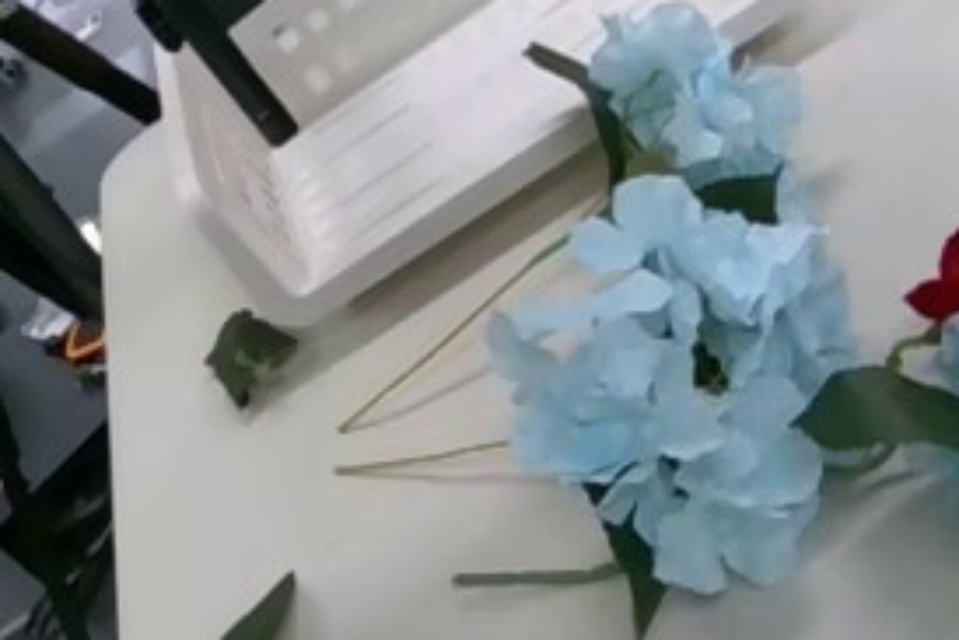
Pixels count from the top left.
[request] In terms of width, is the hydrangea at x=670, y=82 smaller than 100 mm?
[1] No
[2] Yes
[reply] 2
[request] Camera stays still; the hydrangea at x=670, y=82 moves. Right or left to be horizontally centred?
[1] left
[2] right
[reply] 1
